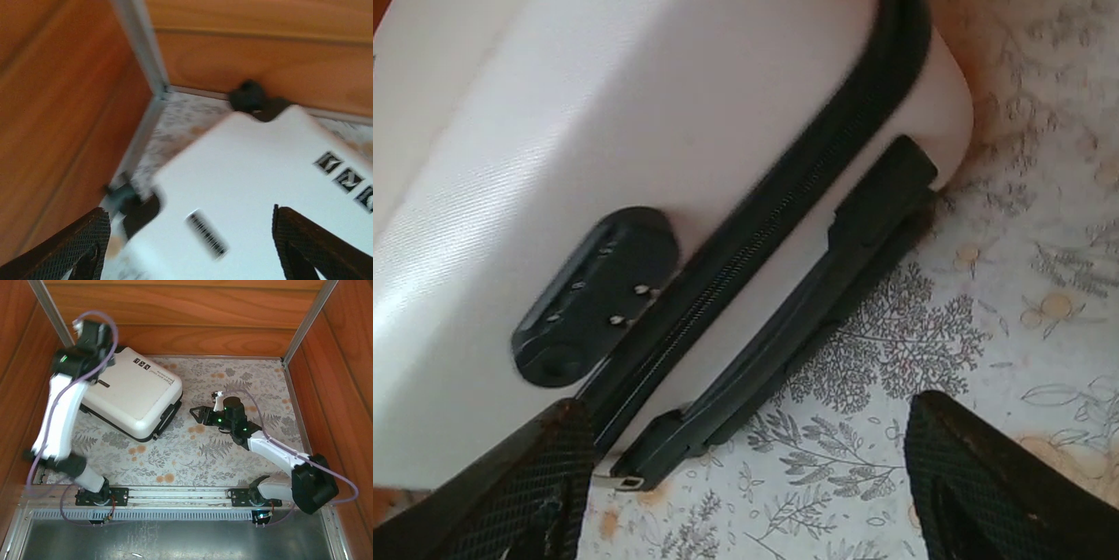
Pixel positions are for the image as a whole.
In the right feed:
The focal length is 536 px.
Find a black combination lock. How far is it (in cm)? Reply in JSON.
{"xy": [593, 295], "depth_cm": 18.2}
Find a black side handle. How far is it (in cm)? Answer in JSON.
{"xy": [805, 320], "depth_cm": 23.5}
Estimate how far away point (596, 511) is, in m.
0.39
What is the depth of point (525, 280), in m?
0.18
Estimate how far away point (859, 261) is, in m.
0.23
